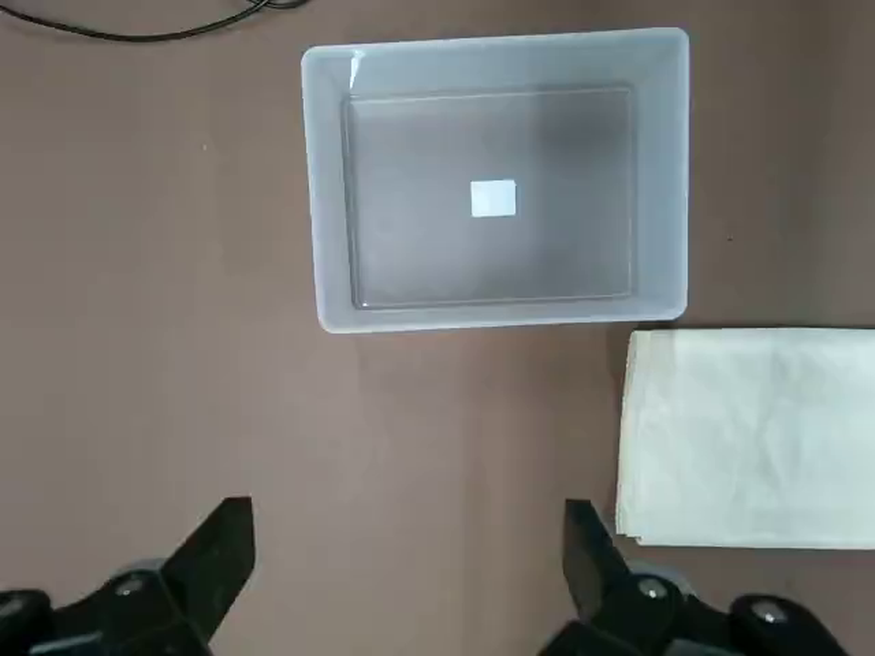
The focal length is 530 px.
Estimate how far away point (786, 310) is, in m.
0.560
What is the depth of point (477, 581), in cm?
60.2
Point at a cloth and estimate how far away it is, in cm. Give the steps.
Location: (748, 429)
Edges: (745, 546), (749, 330)
Span in the image = √((749 − 745)² + (546 − 330)²) = 216 px
Physical span ≈ 23.9 cm
Distance from the camera = focal length × physical span ÷ span in the image = 530 × 23.9 ÷ 216 = 58.6 cm
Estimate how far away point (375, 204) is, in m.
0.557
